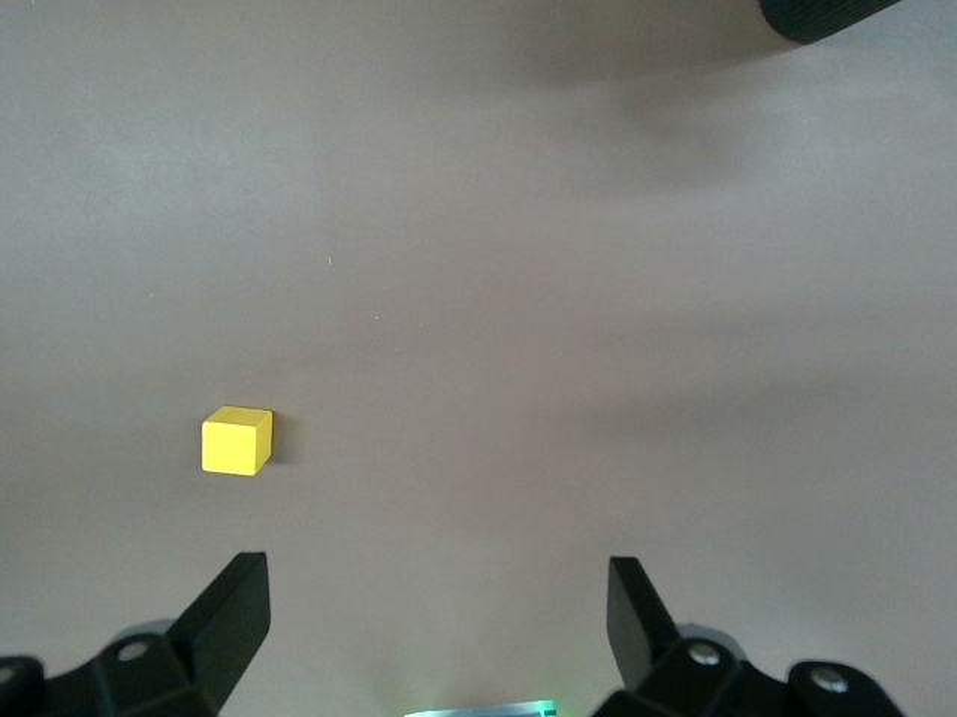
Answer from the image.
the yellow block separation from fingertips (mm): 420
